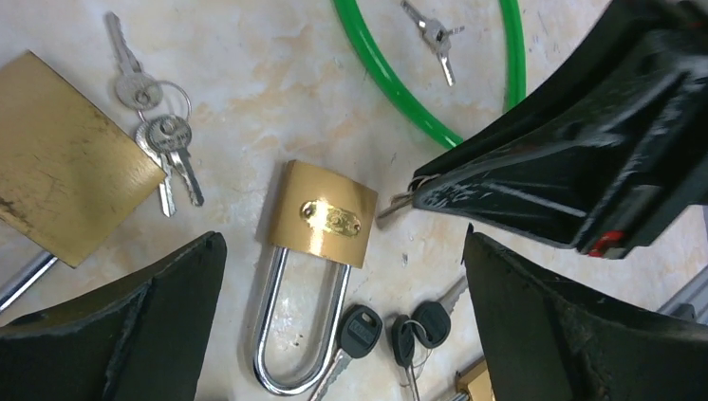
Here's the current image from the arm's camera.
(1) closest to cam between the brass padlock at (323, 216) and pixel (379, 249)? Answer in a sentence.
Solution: Between the brass padlock at (323, 216) and pixel (379, 249), the one more in the foreground is the brass padlock at (323, 216).
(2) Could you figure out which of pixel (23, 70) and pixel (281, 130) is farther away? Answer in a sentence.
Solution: Of the two, pixel (23, 70) and pixel (281, 130), the farther is pixel (281, 130).
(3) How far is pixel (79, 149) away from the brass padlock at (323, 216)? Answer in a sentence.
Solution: Between pixel (79, 149) and the brass padlock at (323, 216), the distance is 4.3 in.
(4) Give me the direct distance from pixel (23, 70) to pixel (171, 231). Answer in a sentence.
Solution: Pixel (23, 70) and pixel (171, 231) are 3.2 in apart.
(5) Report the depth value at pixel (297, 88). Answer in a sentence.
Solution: In camera coordinates, pixel (297, 88) has a depth of 8.8 in.
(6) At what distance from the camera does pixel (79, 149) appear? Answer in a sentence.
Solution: Measured from the camera, pixel (79, 149) is 5.9 in away.
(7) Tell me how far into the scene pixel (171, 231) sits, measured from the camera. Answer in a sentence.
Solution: The camera is separated from pixel (171, 231) by 7.2 in.
